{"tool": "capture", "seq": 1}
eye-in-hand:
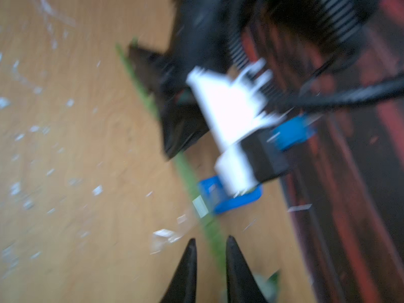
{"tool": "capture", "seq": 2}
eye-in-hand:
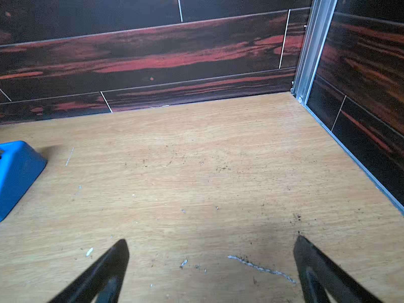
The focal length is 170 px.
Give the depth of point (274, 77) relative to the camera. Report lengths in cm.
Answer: 40.4 centimetres
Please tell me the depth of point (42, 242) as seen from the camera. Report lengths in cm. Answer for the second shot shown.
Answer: 21.1 centimetres
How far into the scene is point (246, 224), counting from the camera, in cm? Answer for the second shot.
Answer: 19.4 centimetres
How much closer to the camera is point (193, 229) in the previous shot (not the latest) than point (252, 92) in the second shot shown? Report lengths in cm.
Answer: 18.0 centimetres
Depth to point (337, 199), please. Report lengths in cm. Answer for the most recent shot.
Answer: 20.5 centimetres
